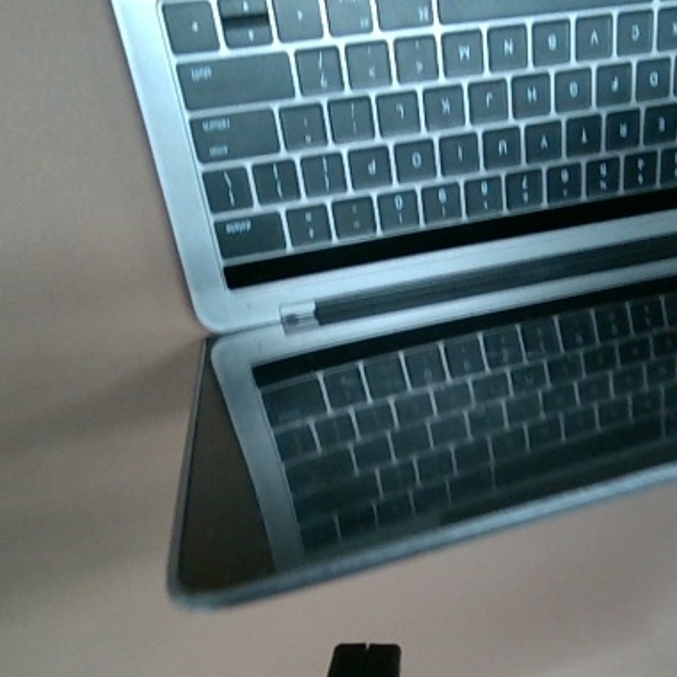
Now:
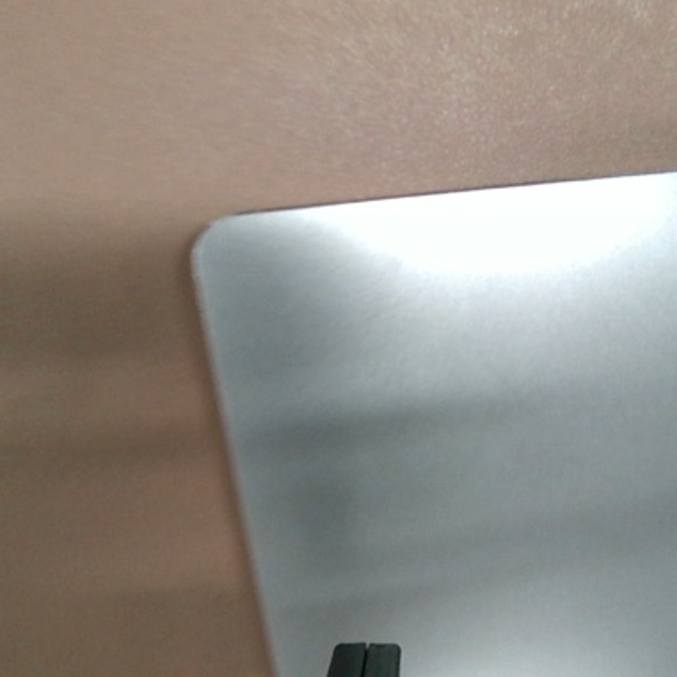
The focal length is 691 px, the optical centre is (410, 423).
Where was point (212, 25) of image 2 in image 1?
out of view
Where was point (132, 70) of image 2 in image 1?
out of view
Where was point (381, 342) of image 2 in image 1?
out of view
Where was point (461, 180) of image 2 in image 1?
out of view
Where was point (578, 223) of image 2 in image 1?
out of view
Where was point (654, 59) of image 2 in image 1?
out of view
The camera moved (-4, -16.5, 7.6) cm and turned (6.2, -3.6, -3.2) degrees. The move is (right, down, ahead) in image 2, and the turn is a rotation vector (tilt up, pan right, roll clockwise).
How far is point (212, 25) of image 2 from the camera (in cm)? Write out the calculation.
In image 1: out of view, so can't triangulate
Estimated depth ≈ 13.8 cm
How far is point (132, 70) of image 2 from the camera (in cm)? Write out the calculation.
In image 1: out of view, so can't triangulate
Estimated depth ≈ 13.8 cm
